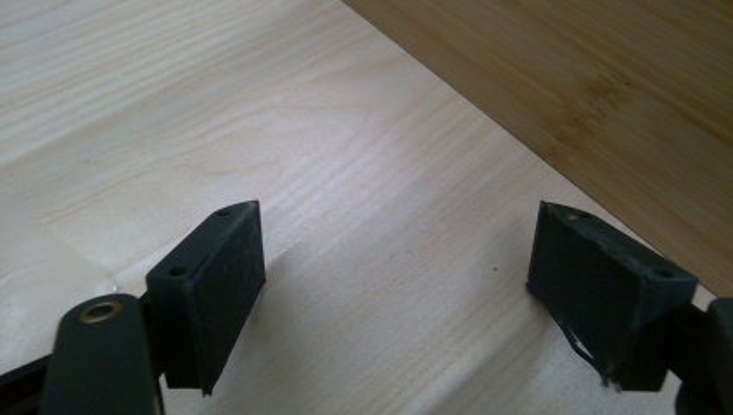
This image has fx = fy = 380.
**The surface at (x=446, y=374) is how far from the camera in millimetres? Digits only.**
94

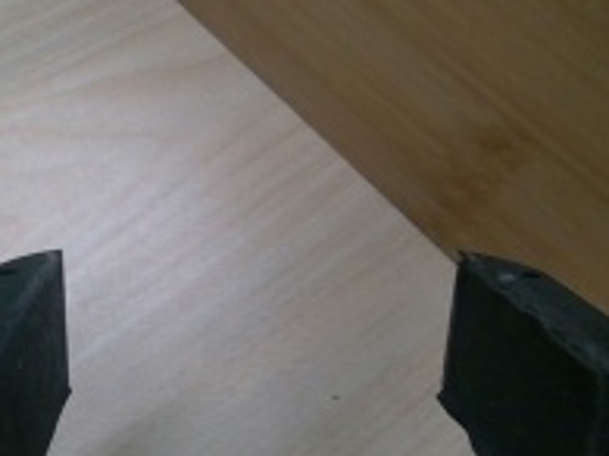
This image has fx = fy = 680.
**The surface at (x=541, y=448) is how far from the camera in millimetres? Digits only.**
81

